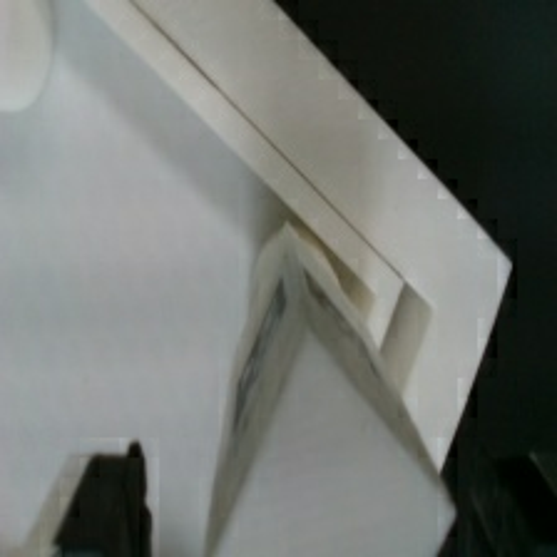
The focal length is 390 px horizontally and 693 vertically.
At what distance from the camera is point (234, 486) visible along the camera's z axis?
0.236 ft

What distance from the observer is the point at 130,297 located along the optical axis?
15.0cm

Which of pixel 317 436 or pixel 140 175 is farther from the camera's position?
pixel 140 175

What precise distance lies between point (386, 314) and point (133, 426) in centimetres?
10.0

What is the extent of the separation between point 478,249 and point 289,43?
0.07 m

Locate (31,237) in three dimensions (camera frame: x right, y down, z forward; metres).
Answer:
(-0.094, -0.008, 0.146)

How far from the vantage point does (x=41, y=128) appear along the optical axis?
0.14m

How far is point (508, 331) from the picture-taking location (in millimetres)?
160

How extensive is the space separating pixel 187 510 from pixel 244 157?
86 mm

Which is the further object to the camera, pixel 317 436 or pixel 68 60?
pixel 68 60

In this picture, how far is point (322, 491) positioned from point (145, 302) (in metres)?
0.10

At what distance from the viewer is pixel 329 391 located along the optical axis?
6.9cm

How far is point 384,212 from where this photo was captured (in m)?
0.13

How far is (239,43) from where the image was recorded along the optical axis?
11.9 centimetres

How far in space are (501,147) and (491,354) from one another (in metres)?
0.05

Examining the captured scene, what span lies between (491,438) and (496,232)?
49 millimetres

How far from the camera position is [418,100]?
5.85 inches

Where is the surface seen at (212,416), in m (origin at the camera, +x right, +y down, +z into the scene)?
(-0.028, 0.032, 0.155)

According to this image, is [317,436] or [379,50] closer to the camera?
[317,436]

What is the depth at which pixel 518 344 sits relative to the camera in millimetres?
161

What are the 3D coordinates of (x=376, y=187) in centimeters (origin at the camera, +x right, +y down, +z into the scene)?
(3.1, -1.6, 12.8)
